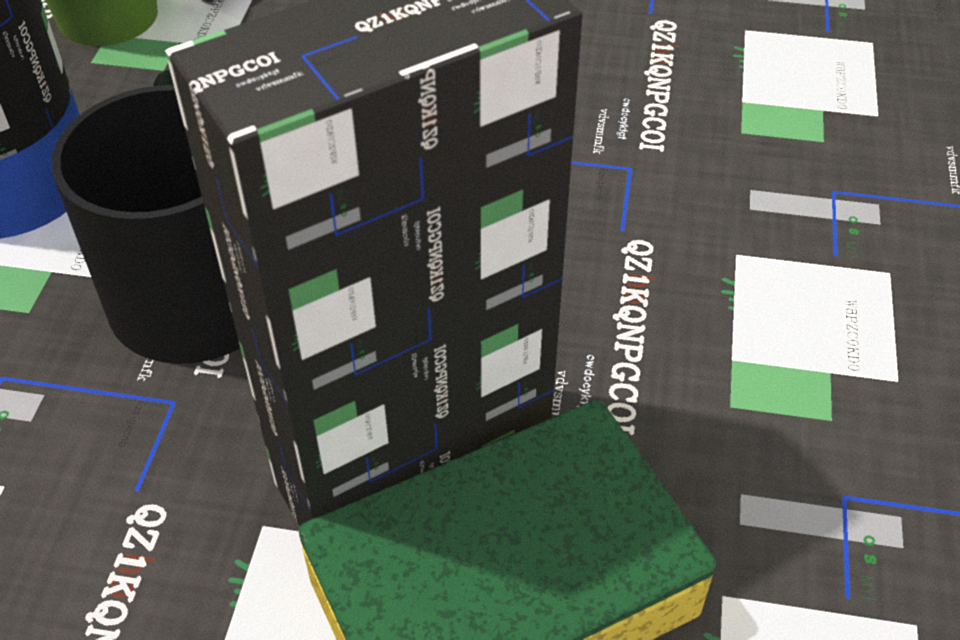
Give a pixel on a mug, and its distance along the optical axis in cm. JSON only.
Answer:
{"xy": [145, 251], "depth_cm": 39.5}

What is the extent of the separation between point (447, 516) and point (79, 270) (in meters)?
0.21

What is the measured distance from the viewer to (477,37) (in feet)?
0.88

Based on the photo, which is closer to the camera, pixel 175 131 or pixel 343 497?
pixel 343 497

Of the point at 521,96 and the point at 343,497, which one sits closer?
the point at 521,96

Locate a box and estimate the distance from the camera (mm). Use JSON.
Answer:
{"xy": [387, 225], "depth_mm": 290}

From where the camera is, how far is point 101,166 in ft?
1.42

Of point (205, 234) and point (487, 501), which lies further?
point (205, 234)

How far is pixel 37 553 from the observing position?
390 millimetres

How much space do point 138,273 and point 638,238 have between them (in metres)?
0.20

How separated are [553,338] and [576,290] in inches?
4.00

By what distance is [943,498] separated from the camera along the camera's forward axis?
0.40 m

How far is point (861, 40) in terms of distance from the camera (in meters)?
0.57

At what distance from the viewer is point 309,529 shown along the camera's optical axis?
1.174 feet

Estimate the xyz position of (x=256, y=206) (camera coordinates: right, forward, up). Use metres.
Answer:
(-0.050, 0.262, 0.025)

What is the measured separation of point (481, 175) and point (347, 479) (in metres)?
0.11

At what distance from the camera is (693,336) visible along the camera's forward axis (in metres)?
0.45

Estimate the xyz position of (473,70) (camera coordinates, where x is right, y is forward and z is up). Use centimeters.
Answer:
(-0.2, 26.9, 5.8)

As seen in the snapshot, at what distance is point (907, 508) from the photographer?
0.40 meters
